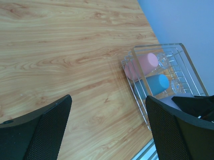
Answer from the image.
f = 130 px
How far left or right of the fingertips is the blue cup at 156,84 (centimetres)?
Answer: I'd say 15.1 centimetres right.
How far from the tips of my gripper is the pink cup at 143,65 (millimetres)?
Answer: My estimate: 311 millimetres.
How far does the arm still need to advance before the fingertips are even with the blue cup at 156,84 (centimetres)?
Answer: Approx. 18.0 centimetres.
